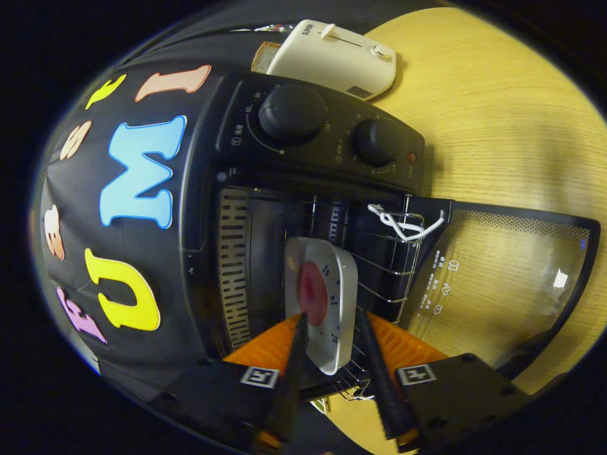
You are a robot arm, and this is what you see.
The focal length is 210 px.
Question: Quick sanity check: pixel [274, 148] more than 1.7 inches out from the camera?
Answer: Yes

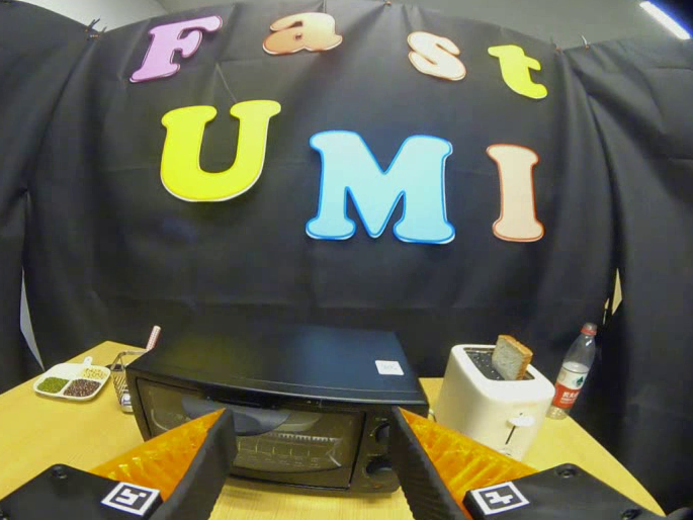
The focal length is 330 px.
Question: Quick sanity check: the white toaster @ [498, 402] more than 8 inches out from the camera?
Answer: Yes

